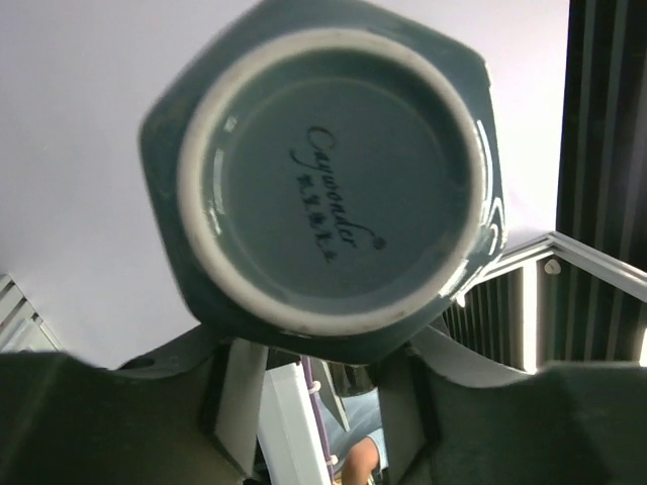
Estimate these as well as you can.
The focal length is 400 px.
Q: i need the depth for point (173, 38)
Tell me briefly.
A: Estimated at 50.6 centimetres.
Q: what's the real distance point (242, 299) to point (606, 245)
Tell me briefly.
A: roughly 260.4 centimetres
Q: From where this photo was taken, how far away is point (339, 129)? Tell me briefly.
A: 8.5 centimetres.
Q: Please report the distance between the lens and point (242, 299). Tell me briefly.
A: It's 8.3 centimetres away.
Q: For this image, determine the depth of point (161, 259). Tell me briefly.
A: 62.8 centimetres, roughly.
